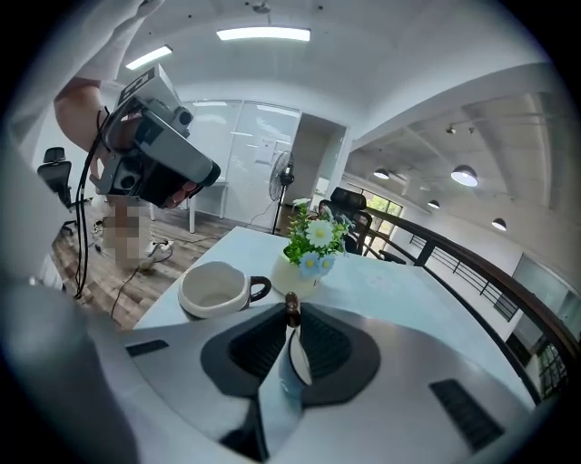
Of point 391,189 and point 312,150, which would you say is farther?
point 391,189

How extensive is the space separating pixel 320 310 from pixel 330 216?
19.2 cm

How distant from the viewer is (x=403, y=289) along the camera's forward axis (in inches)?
15.01

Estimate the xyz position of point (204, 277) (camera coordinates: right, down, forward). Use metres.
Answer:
(-0.133, 0.068, 0.183)

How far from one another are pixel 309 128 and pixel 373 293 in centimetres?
351.8

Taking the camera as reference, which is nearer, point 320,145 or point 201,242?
point 201,242

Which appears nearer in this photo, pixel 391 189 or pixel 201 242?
pixel 201 242

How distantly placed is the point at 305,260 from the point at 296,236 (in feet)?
0.329

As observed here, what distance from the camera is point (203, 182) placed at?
4.26 inches

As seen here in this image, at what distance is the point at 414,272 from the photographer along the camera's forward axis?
535 millimetres

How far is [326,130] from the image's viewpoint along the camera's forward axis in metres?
2.532

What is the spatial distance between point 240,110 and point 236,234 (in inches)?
112.78

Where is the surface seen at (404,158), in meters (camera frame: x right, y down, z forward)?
(3.984, -2.664, 3.689)

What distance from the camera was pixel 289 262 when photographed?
0.792 feet

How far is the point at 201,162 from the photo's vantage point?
9.8cm

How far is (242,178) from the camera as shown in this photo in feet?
7.923

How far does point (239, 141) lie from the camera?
2.177m

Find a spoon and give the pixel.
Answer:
(299, 357)
